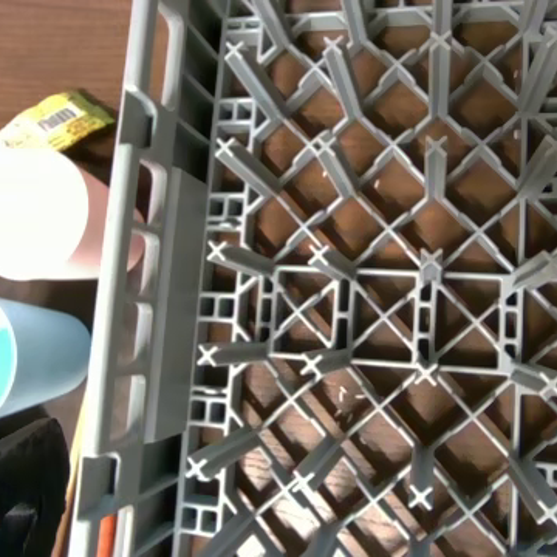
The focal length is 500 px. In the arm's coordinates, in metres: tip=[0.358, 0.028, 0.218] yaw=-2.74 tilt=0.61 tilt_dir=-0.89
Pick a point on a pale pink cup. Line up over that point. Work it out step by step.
Pale pink cup: pixel (37, 200)
Spot straight below the gripper: (400, 387)
Offset right in the picture ≈ -0.197 m
Offset up in the picture ≈ 0.106 m
Picture right, in the arm's axes = (cos(yaw), sin(yaw)) = (cos(-2.74), sin(-2.74)) = (-0.920, -0.391)
Picture up, in the arm's axes = (-sin(yaw), cos(yaw)) = (0.391, -0.920)
Move = offset right · picture right + offset up · picture up = -0.197 · (-0.920, -0.391) + 0.106 · (0.391, -0.920) = (0.223, -0.020) m
New position = tip + move = (0.358, 0.028) + (0.223, -0.020) = (0.581, 0.008) m
Length of the move = √(0.223² + (-0.020)²) = 0.224 m
Already lined up (within 0.02 m)? 0.224 ≥ 0.02, so no
